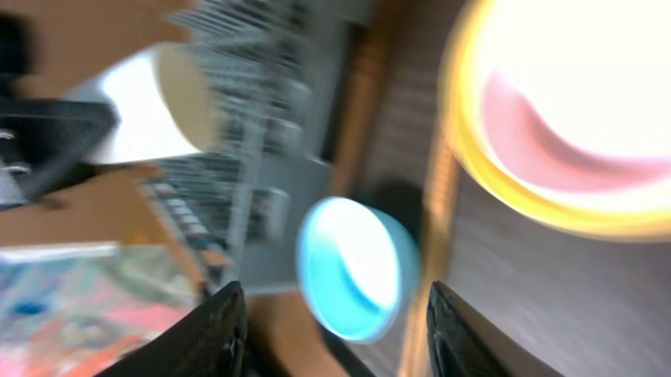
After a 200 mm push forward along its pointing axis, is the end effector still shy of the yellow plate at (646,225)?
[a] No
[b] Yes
[a]

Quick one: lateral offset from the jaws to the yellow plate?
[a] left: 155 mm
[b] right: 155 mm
[b]

